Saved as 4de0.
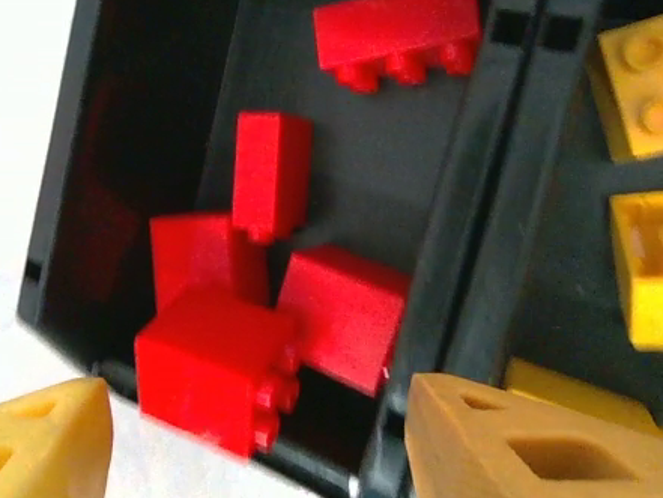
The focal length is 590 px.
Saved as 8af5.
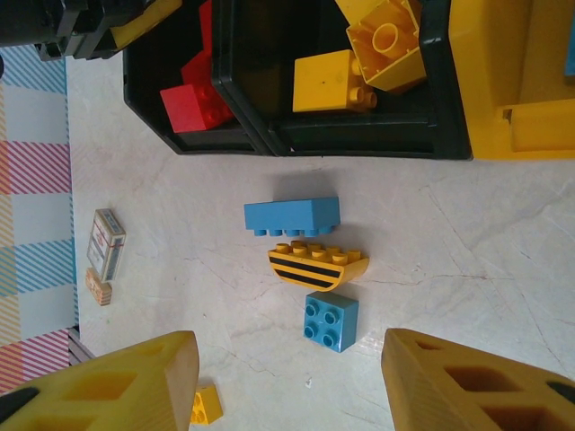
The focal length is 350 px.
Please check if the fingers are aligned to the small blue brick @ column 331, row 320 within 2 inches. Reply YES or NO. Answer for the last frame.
NO.
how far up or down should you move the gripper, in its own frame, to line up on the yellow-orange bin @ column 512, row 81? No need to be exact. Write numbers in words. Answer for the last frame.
Up by two inches.
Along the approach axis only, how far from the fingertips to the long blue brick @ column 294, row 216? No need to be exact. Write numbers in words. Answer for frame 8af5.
Six inches.
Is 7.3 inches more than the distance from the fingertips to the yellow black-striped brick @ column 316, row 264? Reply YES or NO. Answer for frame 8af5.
YES.
